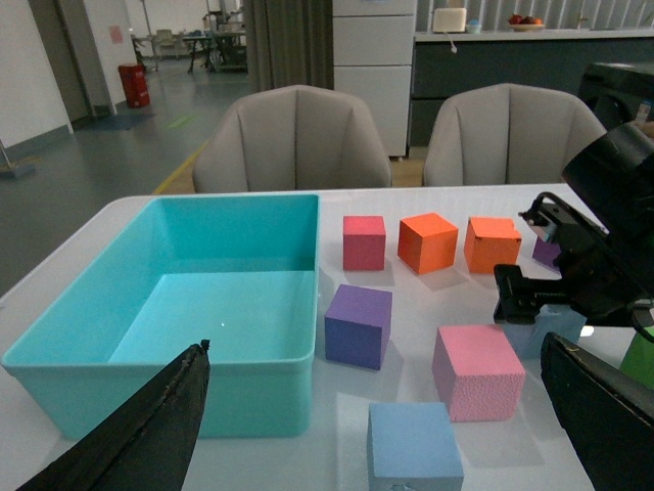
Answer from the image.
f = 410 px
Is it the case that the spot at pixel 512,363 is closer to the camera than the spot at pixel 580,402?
nope
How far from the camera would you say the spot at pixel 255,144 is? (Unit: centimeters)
Depth: 105.2 cm.
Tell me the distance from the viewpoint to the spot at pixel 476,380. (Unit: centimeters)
34.0 cm.
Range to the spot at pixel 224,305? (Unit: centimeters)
Estimated at 53.2 cm.
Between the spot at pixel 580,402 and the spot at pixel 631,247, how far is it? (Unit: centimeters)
Straight line: 27.7 cm.
